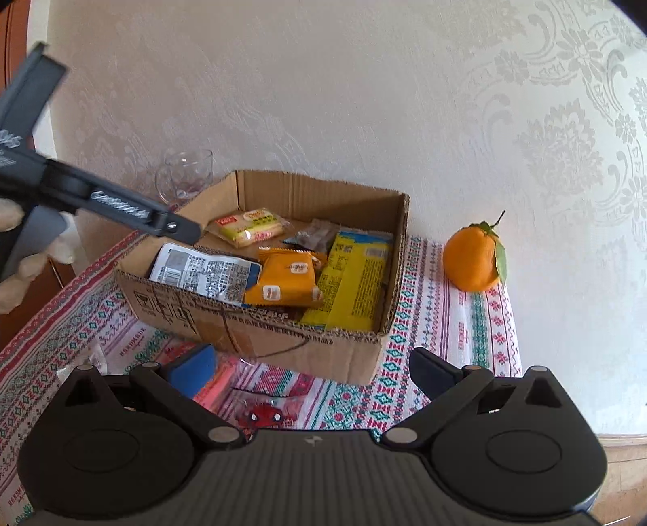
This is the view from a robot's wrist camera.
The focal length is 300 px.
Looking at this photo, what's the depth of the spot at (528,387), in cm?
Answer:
The spot at (528,387) sits about 6.8 cm away.
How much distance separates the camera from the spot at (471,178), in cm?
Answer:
The spot at (471,178) sits about 36.3 cm away.
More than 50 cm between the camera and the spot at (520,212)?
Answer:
no
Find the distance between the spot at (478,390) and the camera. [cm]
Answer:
7.3 cm, roughly.
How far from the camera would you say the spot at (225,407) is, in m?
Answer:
About 0.209 m from the camera.
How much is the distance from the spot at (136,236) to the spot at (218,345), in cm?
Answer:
That's roughly 28.2 cm.
